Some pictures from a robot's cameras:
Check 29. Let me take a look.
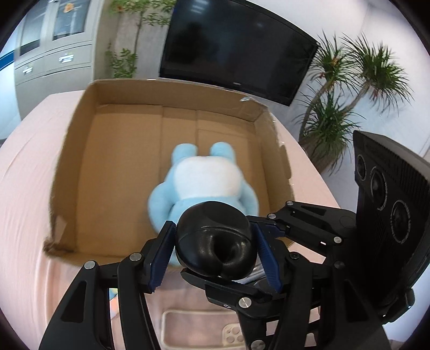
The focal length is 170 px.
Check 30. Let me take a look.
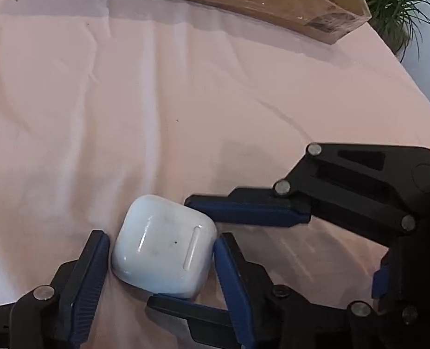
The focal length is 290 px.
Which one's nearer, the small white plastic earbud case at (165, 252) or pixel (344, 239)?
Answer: the small white plastic earbud case at (165, 252)
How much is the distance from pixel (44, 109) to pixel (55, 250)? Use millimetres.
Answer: 79 millimeters
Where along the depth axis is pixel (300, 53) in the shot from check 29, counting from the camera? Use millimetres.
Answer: 802 millimeters
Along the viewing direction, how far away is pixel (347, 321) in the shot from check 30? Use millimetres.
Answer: 71 millimeters
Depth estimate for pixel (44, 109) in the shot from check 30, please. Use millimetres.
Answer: 133 millimeters
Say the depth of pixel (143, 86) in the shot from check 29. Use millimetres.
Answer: 288 millimeters
